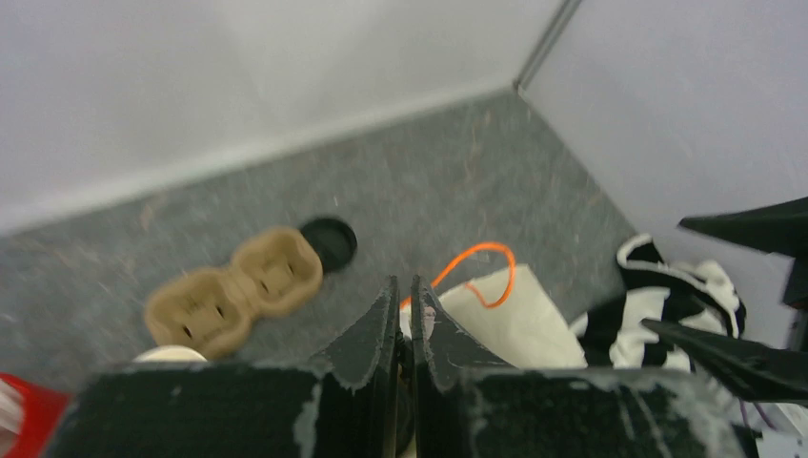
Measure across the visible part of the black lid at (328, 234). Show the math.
Physical size ≈ 8.7 cm
Endpoints: (319, 217), (346, 265)
Apparent size = √((346 - 319)² + (265 - 217)²) = 55 px
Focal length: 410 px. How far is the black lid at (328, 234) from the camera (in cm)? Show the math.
Distance from the camera = focal length · physical size / apparent size = 410 · 8.7 / 55 = 64.9 cm
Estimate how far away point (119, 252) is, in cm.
57.7
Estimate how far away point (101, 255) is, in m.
0.570
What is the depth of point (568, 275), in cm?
75.6
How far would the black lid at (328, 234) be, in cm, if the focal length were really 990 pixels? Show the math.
Distance from the camera = focal length · physical size / apparent size = 990 · 8.7 / 55 = 156.6 cm
